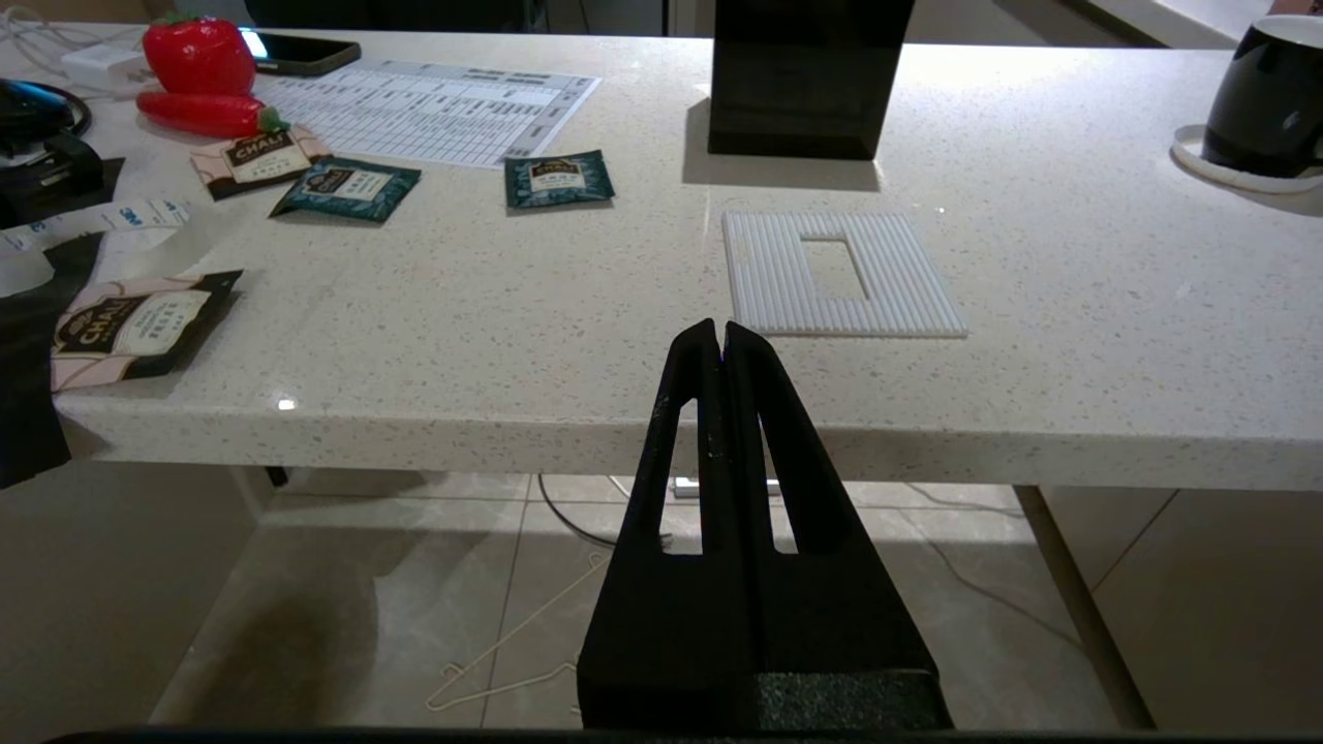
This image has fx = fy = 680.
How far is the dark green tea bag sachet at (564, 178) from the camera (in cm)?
49.3
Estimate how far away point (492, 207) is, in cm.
47.2
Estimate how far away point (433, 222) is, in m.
0.453
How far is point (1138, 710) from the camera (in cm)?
102.0
